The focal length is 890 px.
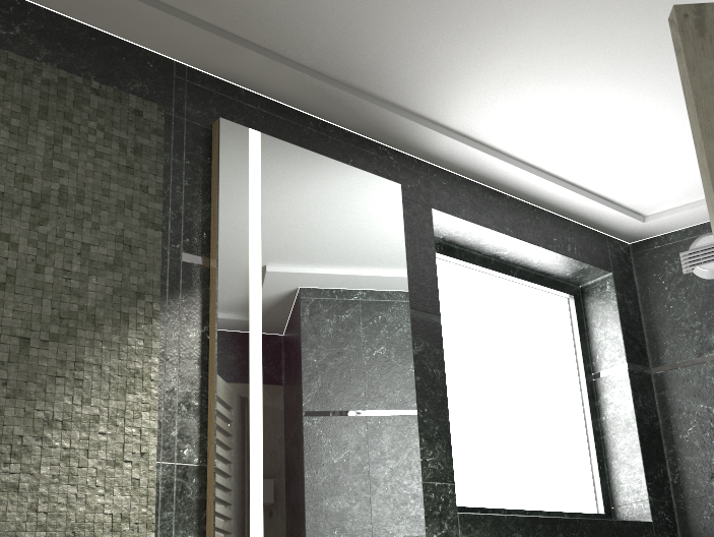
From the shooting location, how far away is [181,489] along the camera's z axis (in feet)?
7.27

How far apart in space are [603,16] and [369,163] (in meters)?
0.91

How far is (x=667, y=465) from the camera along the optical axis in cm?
353

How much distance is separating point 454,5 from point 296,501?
4.69ft

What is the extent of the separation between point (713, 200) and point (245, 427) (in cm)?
129

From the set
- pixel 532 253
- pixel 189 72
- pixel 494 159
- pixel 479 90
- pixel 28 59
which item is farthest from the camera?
pixel 532 253

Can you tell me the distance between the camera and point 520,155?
3267 millimetres

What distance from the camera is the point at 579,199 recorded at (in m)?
3.54

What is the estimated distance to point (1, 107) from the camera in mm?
2295

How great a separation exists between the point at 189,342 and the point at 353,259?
2.04ft

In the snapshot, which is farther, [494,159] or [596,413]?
[596,413]

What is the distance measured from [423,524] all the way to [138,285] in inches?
41.1

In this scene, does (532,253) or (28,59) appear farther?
(532,253)

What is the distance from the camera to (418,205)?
312cm

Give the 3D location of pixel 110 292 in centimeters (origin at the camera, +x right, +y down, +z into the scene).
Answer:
(-60, 6, 229)

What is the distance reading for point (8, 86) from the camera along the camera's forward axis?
2327 millimetres

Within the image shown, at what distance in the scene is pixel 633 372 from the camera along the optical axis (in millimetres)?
3603

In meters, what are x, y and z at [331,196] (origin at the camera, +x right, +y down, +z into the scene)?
(-0.07, -0.22, 2.81)

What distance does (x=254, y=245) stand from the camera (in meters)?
2.56

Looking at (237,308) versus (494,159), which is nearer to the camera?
(237,308)

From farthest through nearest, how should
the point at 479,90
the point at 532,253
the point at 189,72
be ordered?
1. the point at 532,253
2. the point at 479,90
3. the point at 189,72

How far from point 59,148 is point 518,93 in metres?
1.41

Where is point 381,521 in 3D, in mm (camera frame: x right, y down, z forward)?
(68, 710, 2482)
